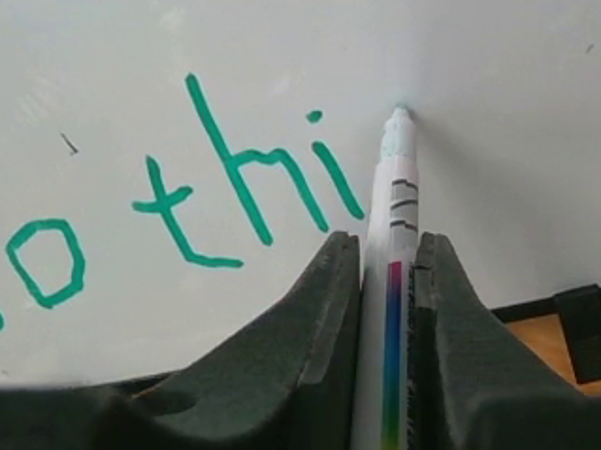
### How far back from the lens is the surface at column 236, row 8?
19.3 centimetres

### How far back from the lens is the surface at column 592, row 70?
18.8 centimetres

### Guess how far the surface at column 285, row 17 is from the lens.
19.3 centimetres

### For this image, determine the depth of the surface at column 159, row 243.
23.4 centimetres

### How far is the surface at column 592, row 70 to the surface at column 266, row 247?
10.0 centimetres

### How far does the camera sit from the surface at column 266, row 247?
22.9 centimetres

